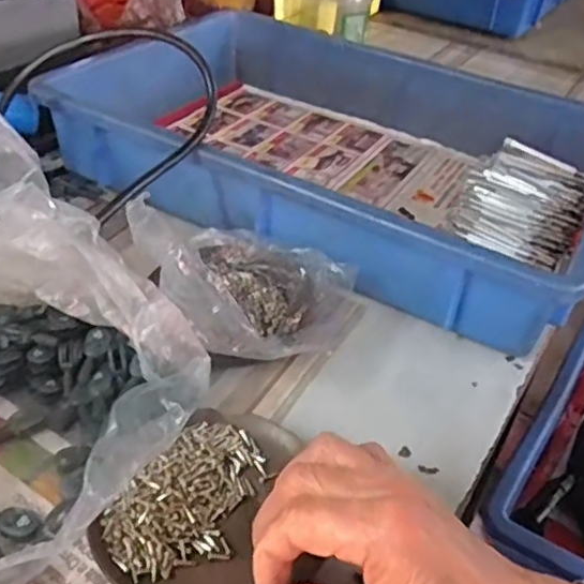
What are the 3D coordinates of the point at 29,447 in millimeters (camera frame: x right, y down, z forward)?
(-139, 82, 357)

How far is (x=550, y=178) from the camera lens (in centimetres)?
61.3

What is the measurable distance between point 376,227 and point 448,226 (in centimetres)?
14.9

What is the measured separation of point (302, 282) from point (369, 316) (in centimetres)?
5.1

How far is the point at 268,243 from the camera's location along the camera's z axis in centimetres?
48.4

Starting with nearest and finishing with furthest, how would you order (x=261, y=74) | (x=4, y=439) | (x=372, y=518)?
1. (x=372, y=518)
2. (x=4, y=439)
3. (x=261, y=74)

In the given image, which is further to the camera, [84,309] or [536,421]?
[536,421]

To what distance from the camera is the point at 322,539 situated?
0.26 metres

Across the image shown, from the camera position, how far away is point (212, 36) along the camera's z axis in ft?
2.37

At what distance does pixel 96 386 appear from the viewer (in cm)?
38.2

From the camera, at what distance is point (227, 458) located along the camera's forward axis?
35.2 centimetres

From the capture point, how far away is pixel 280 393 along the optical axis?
405mm

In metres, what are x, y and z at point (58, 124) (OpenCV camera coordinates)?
(-0.187, -0.133, 0.548)

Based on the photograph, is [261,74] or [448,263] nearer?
[448,263]

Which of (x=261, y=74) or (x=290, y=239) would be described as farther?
(x=261, y=74)

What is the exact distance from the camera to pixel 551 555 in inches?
17.04

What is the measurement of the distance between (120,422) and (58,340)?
0.08 m

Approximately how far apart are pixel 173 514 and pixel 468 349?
228 mm

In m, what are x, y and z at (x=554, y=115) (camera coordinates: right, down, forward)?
(0.234, -0.157, 0.607)

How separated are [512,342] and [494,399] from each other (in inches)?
1.78

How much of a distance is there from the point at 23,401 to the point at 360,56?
470mm

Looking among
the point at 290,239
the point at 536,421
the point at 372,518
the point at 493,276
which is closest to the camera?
the point at 372,518

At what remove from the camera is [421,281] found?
17.35 inches
